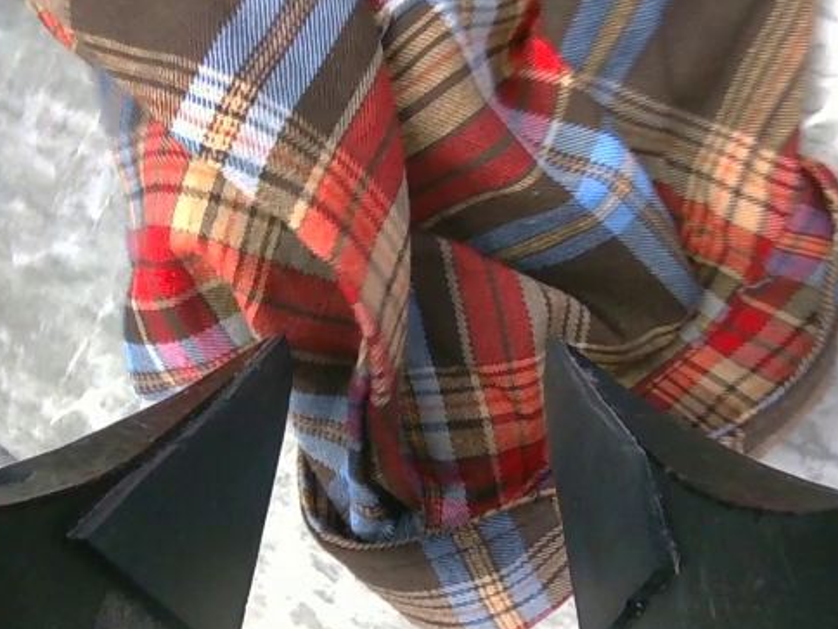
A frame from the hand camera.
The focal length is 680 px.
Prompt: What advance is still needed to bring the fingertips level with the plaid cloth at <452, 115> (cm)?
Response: 4.1

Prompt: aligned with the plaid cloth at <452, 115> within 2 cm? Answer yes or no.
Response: No

